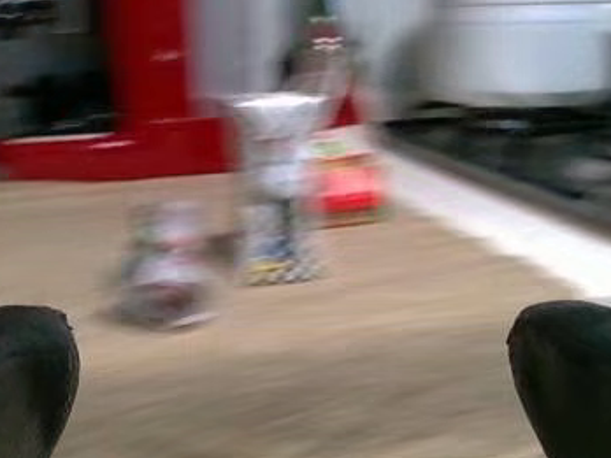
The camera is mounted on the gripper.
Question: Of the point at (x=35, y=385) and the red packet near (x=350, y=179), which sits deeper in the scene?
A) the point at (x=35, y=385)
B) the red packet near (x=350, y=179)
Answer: B

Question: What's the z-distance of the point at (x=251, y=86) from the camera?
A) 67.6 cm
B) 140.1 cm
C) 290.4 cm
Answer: A

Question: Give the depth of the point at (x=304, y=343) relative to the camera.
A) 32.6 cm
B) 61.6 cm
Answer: A

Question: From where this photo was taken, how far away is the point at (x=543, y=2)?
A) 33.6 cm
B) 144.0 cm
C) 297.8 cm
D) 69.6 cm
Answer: D

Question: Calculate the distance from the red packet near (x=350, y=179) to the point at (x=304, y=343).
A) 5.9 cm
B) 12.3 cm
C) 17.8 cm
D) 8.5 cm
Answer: C

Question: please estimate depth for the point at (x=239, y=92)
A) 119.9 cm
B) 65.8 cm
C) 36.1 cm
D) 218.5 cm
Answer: B

